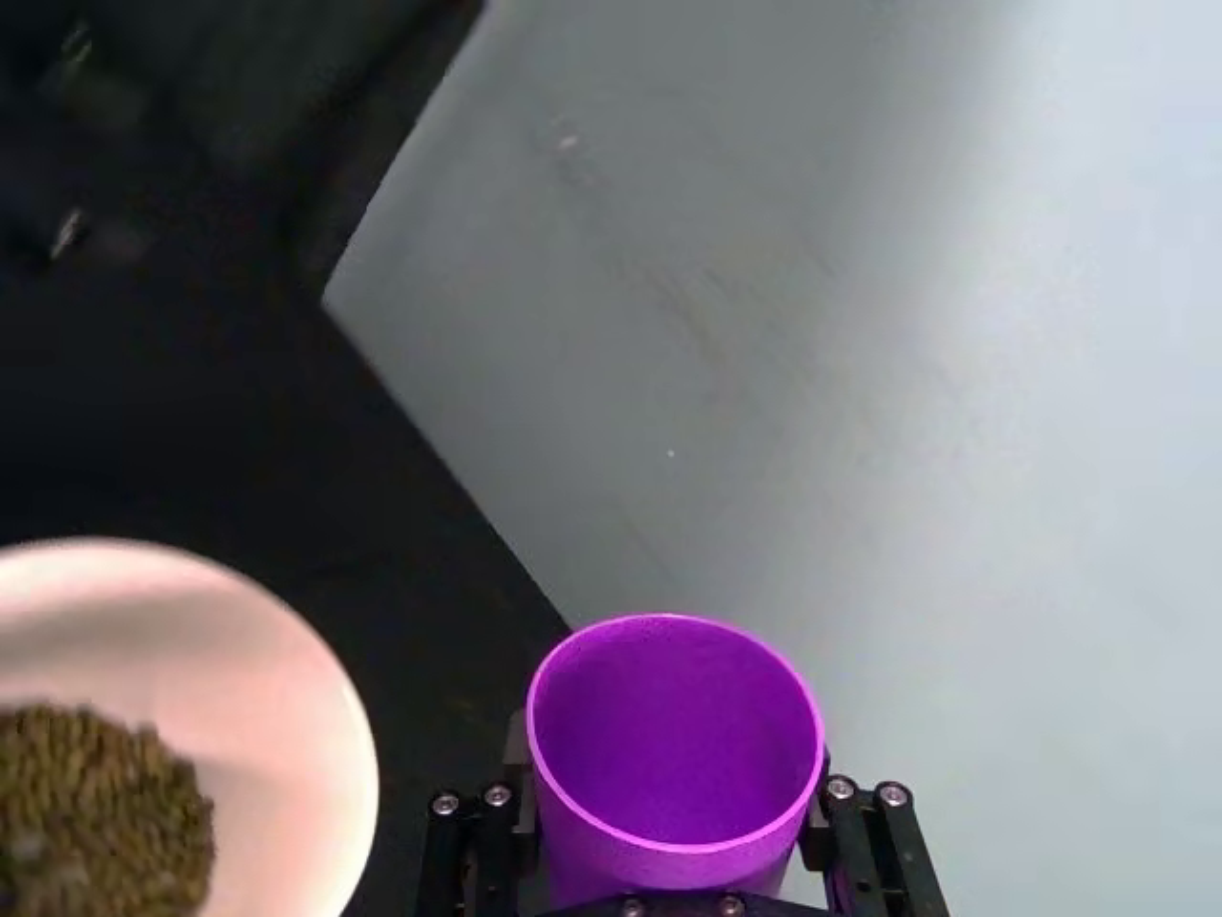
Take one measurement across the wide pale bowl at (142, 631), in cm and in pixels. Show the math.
True size ≈ 12.8 cm
Opposite edges: (41, 544), (358, 880)
Size in the image = √((358 - 41)² + (880 - 544)²) = 462 px
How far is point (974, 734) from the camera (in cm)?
67.5
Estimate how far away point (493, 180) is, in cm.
82.8
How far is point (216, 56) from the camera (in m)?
0.736
